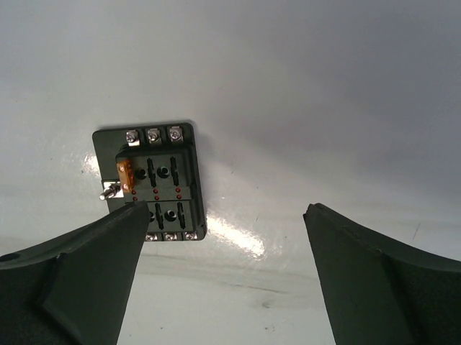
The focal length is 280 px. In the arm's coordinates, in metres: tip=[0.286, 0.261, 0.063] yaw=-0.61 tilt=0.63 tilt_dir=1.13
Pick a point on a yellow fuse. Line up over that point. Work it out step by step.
Yellow fuse: pixel (124, 167)
Where the gripper would land: (233, 181)
Error right in the picture ≈ -0.063 m
Error up in the picture ≈ 0.016 m
Picture right, in the arm's axes = (cos(yaw), sin(yaw)) = (cos(-0.61), sin(-0.61)) = (0.820, -0.573)
Picture up, in the arm's axes = (-sin(yaw), cos(yaw)) = (0.573, 0.820)
Move = error right × picture right + error up × picture up = -0.063 × (0.820, -0.573) + 0.016 × (0.573, 0.820) = (-0.042, 0.049) m
New position = tip + move = (0.286, 0.261) + (-0.042, 0.049) = (0.244, 0.310) m
Distance to move = √((-0.042)² + 0.049²) = 0.065 m
Lined up already (within 0.02 m)? 0.065 ≥ 0.02, so no
